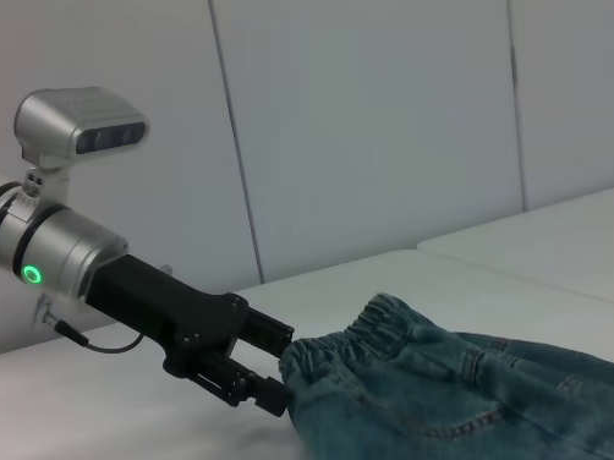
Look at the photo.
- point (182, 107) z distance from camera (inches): 30.6
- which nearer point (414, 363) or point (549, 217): point (414, 363)
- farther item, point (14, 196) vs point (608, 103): point (608, 103)
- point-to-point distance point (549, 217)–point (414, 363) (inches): 20.2
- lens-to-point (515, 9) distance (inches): 35.2
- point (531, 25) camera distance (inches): 35.7
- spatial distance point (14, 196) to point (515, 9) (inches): 26.1
